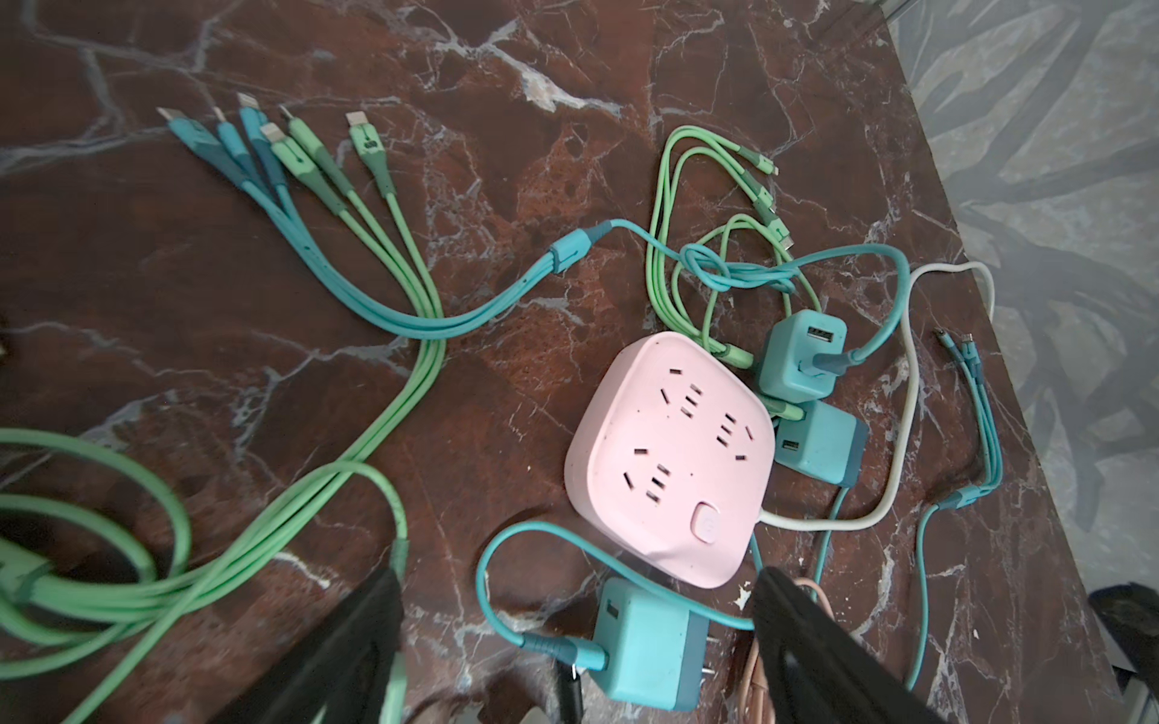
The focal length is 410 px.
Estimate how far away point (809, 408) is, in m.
0.24
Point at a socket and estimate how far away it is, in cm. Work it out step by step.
Position in the image: (670, 454)
Opposite edges: (627, 548), (728, 371)
Size in pixels = √((728 − 627)² + (548 − 371)²) = 204 px
True size ≈ 9.8 cm
Depth = focal length × true size / size in pixels = 410 × 9.8 / 204 = 19.7 cm
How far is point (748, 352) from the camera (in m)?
0.27
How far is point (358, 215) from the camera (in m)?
0.18
